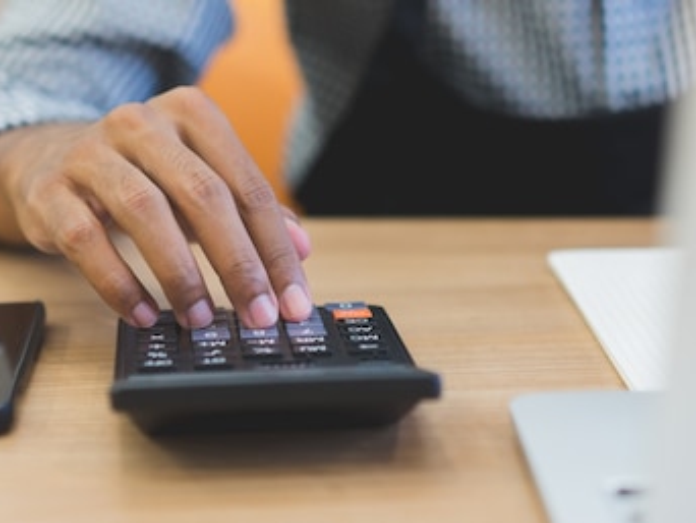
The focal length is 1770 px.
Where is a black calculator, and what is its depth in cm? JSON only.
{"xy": [269, 375], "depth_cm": 72.4}
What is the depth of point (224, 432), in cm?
75.1
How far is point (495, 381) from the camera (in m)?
0.818
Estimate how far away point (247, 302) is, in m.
0.818
